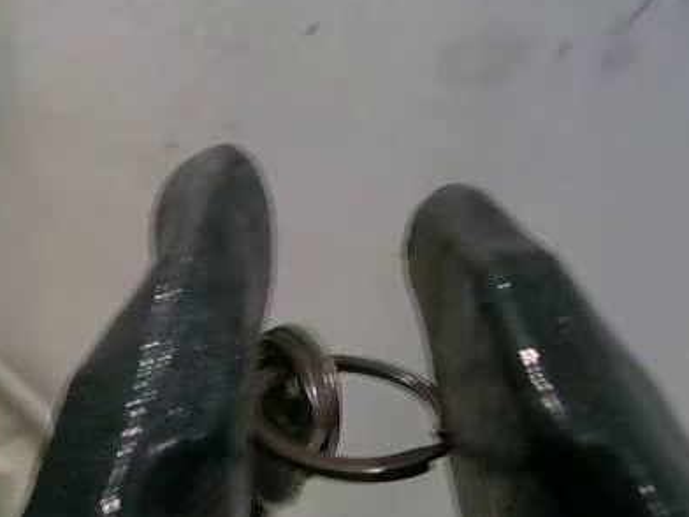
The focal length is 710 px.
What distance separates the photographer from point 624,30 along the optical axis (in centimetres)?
50.8

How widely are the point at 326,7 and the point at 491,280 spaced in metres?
0.624

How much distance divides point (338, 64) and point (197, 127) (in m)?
0.210

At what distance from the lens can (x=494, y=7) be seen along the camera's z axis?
1.823 ft

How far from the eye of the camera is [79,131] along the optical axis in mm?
901

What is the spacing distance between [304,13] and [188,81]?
0.184m

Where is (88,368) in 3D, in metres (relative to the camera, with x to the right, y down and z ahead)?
(-0.022, 0.009, 0.062)

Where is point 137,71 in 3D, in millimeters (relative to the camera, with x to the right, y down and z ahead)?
(-245, -223, 819)

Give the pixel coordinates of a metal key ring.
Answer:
(345, 417)

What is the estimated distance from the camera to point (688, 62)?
492 mm

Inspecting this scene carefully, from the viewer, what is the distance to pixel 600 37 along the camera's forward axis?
51.9 cm

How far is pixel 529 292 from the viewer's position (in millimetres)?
72

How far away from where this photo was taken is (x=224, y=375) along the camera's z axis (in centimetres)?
6.2

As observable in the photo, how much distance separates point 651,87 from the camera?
0.510m

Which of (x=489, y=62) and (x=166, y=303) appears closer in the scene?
(x=166, y=303)

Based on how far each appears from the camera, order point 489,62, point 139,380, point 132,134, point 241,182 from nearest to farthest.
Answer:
point 139,380
point 241,182
point 489,62
point 132,134

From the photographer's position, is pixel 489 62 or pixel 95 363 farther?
pixel 489 62
